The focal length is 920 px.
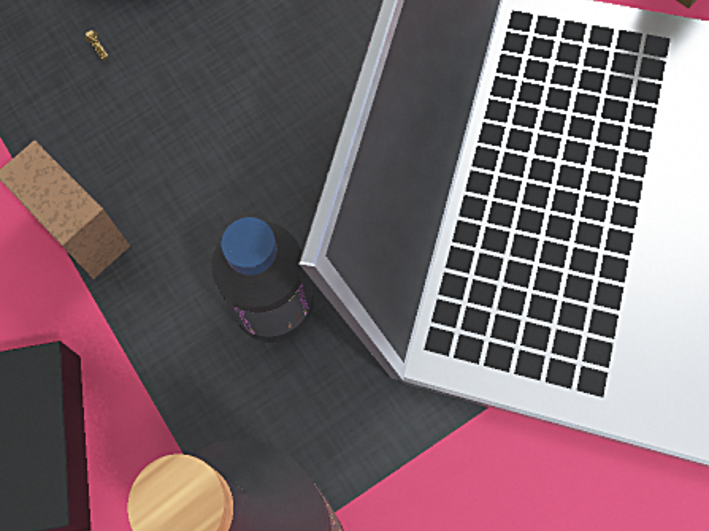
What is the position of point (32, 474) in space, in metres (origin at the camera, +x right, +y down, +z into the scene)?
(-0.193, 0.126, 0.542)

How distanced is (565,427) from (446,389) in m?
0.074

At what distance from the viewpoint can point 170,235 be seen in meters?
0.637

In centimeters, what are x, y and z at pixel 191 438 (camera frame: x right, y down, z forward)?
(-10.5, 11.1, 58.9)

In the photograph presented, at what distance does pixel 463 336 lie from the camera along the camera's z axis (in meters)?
0.591

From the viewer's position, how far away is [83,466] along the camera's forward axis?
57.6cm

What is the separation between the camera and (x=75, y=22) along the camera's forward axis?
70.2cm

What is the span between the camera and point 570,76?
2.135ft

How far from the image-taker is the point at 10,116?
676mm

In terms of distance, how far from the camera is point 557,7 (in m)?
0.672

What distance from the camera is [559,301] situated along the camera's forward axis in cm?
59.7

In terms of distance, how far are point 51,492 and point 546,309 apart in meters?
0.324

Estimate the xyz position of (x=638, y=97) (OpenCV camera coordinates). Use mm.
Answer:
(194, -116, 643)

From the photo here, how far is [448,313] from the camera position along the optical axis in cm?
59.7
